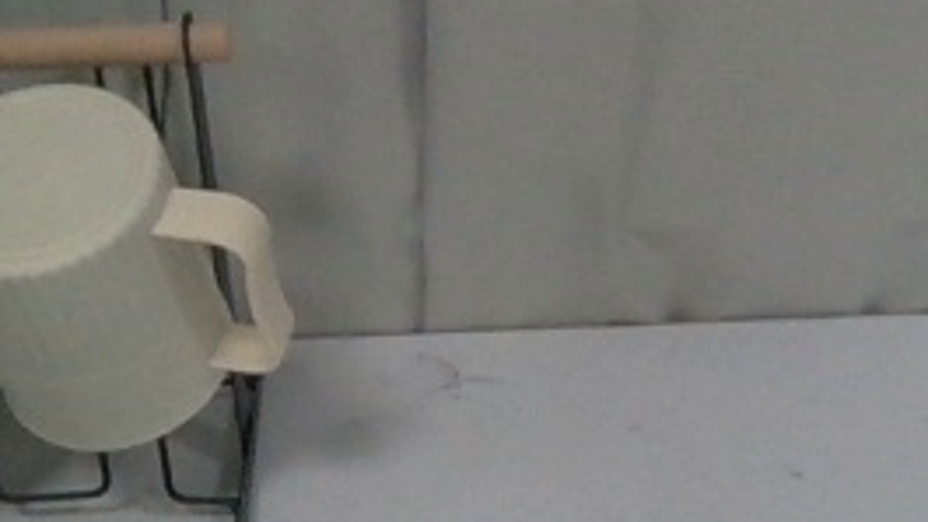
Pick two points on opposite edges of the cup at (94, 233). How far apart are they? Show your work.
True size ≈ 11.7 cm
Edge pixels: (15, 91), (195, 416)
Apparent size = sqrt((195 - 15)^2 + (416 - 91)^2) = 372 px
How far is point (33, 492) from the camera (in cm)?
51.6
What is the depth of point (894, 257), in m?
0.610
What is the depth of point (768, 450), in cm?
54.8
